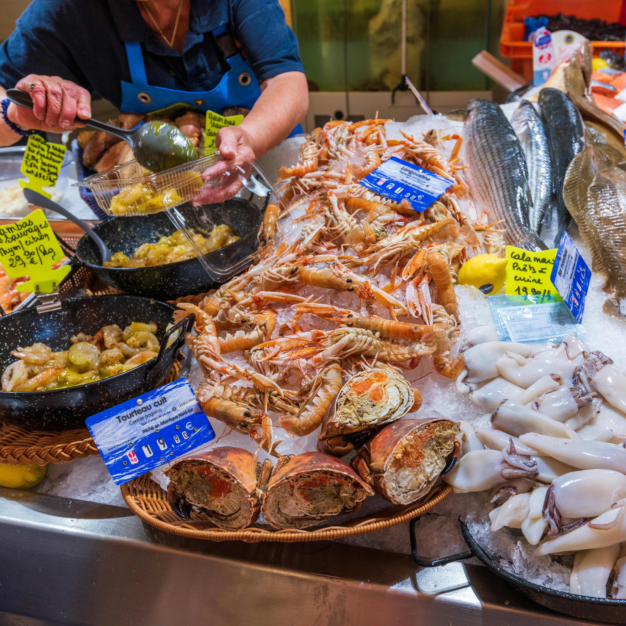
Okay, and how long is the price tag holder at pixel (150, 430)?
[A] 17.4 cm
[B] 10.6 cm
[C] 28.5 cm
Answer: [B] 10.6 cm
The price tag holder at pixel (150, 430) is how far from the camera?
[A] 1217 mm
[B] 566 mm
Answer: [B] 566 mm
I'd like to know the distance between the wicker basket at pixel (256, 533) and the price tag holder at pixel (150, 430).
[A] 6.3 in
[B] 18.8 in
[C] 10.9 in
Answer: [A] 6.3 in
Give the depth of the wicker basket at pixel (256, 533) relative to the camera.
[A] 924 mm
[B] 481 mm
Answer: [B] 481 mm
